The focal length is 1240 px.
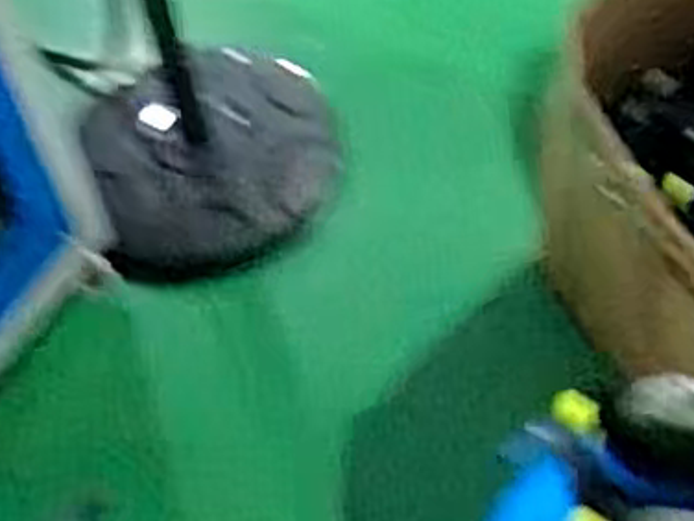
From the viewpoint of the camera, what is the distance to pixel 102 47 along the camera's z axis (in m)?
2.026

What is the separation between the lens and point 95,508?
172.5 centimetres

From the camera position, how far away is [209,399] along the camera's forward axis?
1831 millimetres

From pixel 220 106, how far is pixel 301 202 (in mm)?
216

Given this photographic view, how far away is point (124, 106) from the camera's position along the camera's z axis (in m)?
2.132

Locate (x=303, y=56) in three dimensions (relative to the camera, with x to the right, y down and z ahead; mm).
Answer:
(-76, -358, 2196)

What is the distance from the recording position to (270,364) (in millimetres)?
1844

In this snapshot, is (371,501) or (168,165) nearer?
(371,501)

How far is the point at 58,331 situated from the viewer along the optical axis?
1797 millimetres

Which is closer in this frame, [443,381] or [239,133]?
[443,381]

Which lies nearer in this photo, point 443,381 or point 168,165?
point 443,381

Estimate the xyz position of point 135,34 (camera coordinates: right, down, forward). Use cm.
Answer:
(-33.4, -35.7, 198.8)

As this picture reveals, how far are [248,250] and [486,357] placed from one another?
41.1 cm

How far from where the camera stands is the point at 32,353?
1.791 m

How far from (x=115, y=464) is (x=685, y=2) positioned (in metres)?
0.986

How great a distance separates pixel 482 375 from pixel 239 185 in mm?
495

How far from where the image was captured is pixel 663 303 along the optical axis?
138.4 cm

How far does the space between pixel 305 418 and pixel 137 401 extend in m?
0.243

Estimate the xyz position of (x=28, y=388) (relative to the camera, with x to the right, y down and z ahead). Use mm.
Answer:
(-453, 183, 1781)

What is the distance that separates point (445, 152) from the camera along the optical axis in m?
1.840

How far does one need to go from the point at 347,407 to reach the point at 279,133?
439mm
